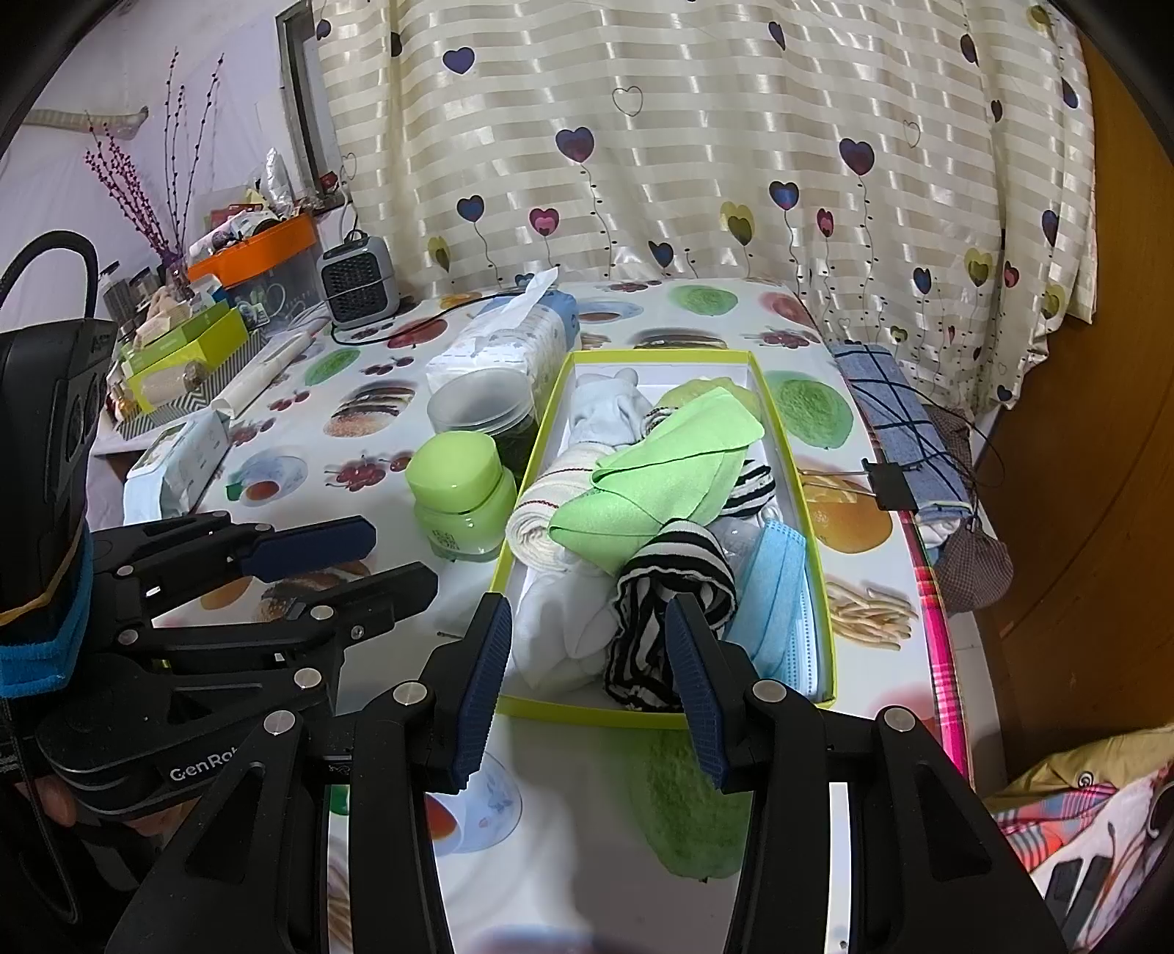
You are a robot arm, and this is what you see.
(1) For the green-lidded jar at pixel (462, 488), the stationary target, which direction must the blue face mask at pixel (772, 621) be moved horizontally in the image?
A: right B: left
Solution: B
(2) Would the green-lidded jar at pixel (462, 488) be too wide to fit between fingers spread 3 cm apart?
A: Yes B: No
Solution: A
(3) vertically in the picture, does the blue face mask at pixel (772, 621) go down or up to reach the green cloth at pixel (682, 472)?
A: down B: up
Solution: B
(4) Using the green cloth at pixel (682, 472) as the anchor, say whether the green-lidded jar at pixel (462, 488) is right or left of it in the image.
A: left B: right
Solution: A
